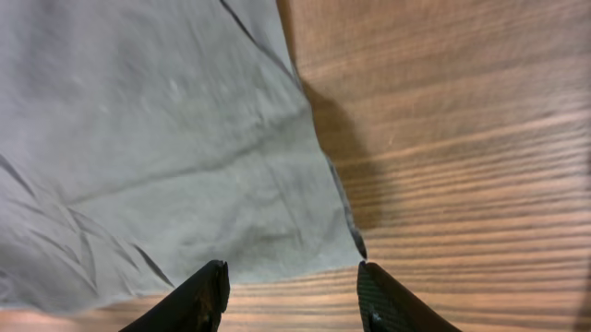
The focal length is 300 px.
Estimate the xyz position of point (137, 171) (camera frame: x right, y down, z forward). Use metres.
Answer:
(-0.107, 0.004, 0.205)

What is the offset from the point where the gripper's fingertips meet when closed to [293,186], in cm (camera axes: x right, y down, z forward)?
(0.1, -2.3, 7.9)

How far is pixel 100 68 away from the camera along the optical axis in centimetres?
16.9

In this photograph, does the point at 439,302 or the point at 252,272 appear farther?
the point at 252,272

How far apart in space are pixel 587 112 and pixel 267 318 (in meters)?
0.247

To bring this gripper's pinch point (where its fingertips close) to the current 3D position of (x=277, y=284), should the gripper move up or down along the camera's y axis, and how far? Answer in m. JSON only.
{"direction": "down", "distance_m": 0.055}

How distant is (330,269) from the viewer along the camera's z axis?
20.2 cm

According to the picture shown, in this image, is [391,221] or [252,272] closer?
[391,221]

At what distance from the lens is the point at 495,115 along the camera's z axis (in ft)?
0.412

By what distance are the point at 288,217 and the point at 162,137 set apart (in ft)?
0.299

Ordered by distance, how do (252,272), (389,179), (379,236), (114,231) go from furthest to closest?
(114,231)
(252,272)
(379,236)
(389,179)

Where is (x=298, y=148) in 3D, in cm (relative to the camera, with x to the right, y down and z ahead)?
(0.3, -0.9, 16.0)

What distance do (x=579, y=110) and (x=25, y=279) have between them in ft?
1.712

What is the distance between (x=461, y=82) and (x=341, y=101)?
0.165 feet

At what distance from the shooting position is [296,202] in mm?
179

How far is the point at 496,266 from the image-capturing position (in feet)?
0.537

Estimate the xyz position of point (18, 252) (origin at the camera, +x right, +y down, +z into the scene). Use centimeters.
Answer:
(-29.9, 9.5, 32.3)

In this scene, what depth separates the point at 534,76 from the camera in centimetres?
11.5

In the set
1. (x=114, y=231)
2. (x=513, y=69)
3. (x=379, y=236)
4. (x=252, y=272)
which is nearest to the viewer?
(x=513, y=69)

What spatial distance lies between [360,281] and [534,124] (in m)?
0.100

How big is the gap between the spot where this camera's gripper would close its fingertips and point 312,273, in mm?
121

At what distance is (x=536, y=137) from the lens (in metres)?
0.125

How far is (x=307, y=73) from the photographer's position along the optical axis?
138 millimetres

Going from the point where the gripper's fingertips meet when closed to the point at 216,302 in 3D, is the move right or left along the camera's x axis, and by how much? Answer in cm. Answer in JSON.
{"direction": "left", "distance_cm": 2.2}

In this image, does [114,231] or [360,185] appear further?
[114,231]

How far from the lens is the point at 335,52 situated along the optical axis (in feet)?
0.426

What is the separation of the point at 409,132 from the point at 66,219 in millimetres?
289
